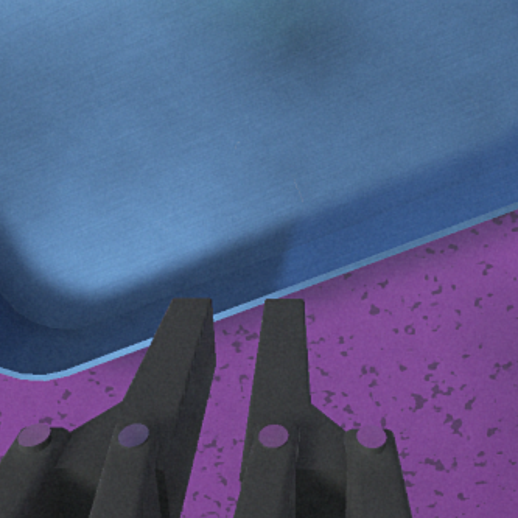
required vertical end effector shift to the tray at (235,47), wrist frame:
3.0 cm up
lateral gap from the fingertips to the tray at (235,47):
2.0 cm to the left
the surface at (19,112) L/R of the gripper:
Left
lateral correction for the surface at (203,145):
Left
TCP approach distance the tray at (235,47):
15.9 cm
